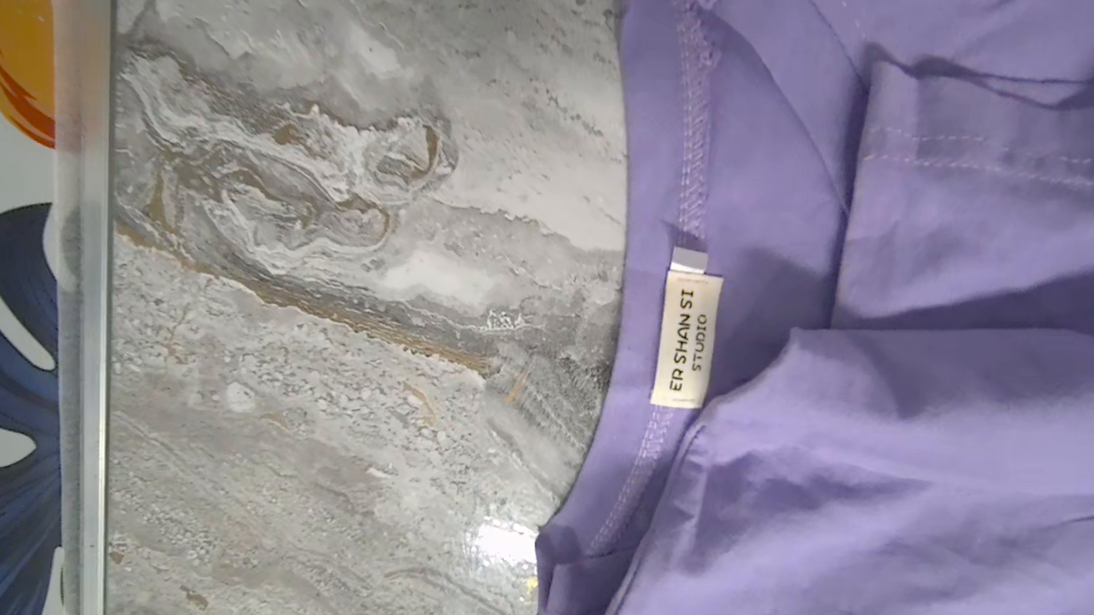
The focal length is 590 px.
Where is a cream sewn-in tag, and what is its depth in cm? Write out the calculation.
Location: (690, 291)
Endpoints: (678, 407), (695, 273)
Size in pixels = √((695 − 678)² + (407 − 273)²) = 135 px
Actual size ≈ 4.0 cm
Depth = focal length × actual size / size in pixels = 590 × 4.0 / 135 = 17.5 cm
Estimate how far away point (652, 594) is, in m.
0.20
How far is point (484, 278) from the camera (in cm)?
18.8
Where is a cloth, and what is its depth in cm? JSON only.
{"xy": [1020, 125], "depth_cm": 16.2}
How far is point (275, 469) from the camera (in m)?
0.21
